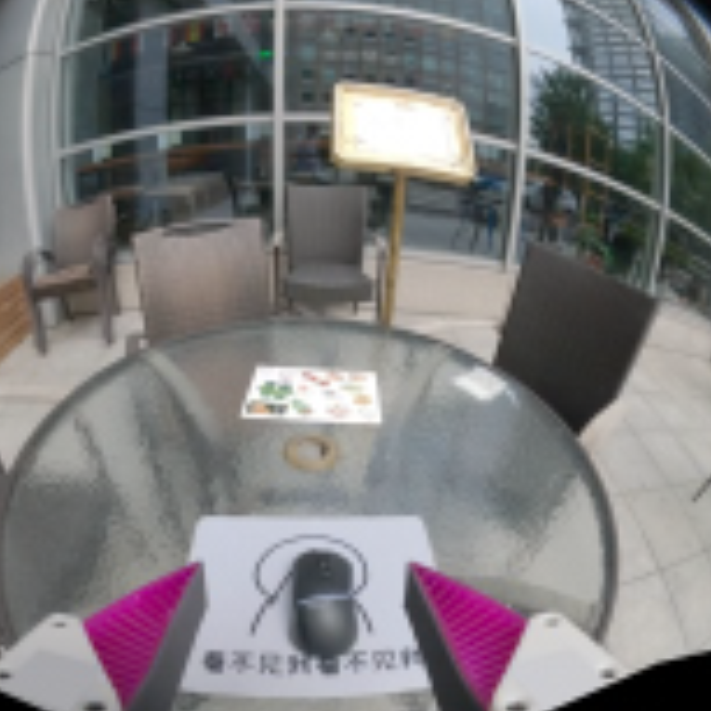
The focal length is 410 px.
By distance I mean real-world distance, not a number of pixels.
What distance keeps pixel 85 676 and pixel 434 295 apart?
3.186 meters

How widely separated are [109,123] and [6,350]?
2002 mm

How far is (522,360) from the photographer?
4.361 ft

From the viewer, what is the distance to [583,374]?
1.159 metres

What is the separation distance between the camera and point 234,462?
1.673ft

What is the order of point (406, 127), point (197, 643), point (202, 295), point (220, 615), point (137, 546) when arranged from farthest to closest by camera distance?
point (202, 295)
point (406, 127)
point (137, 546)
point (220, 615)
point (197, 643)

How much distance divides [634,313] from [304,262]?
81.22 inches

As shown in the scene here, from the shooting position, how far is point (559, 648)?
0.242ft

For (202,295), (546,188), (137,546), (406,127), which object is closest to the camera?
(137,546)

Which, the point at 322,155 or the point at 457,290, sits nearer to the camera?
the point at 322,155

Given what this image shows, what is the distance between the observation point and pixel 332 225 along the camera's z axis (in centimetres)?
258.3

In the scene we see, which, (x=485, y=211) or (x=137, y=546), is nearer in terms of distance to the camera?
(x=137, y=546)

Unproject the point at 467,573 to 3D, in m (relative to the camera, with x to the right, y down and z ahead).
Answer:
(0.130, 0.231, 0.387)

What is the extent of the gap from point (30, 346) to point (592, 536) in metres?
3.299

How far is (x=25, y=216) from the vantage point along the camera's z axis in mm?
2130

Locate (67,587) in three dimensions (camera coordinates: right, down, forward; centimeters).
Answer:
(-30.5, 24.2, 29.9)

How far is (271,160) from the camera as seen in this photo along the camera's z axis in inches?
105.61

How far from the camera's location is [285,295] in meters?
2.407

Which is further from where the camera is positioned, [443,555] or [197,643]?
[443,555]

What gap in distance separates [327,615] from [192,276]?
133.7cm

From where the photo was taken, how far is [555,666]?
0.066 m

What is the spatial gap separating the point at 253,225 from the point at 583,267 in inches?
46.76

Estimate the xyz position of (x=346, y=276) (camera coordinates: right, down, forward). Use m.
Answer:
(-0.047, -0.475, 2.405)
